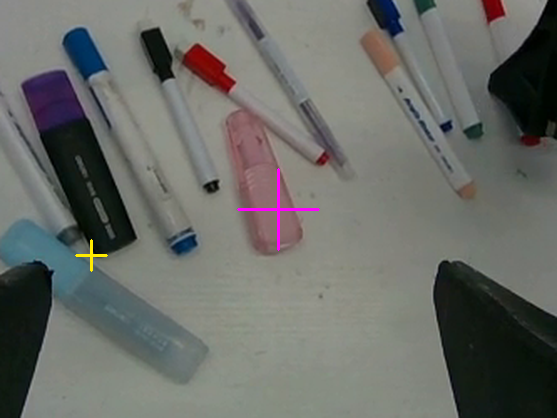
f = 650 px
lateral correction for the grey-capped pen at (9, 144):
Left
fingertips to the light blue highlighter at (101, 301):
0.198 m
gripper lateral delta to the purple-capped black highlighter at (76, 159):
Left: 0.102 m
